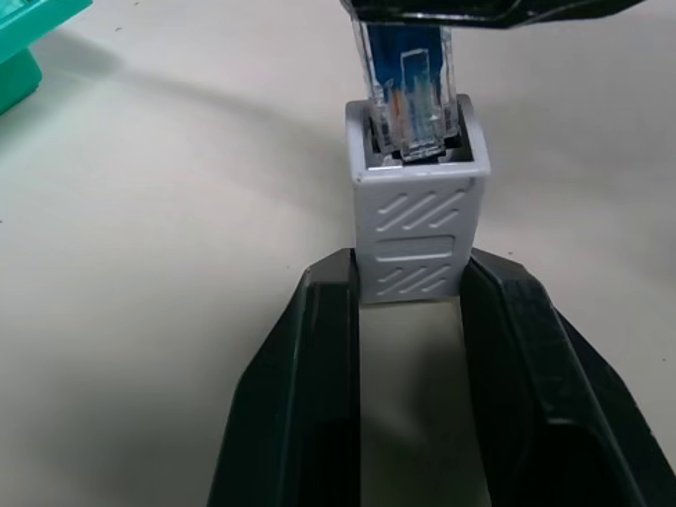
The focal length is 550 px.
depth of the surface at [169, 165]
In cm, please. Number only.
14.5

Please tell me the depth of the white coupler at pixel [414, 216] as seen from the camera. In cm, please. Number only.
8.4

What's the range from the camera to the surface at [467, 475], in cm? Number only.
8.3

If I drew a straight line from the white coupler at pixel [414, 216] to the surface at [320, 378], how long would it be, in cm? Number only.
3.1

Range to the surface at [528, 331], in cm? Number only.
6.9

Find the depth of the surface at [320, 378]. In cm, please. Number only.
6.6

